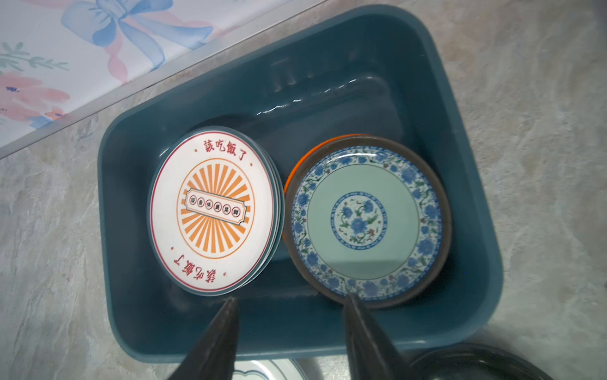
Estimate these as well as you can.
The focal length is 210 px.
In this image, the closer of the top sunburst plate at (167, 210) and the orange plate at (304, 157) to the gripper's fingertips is the orange plate.
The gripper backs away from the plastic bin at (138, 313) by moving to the right.
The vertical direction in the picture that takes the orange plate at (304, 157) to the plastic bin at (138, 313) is down.
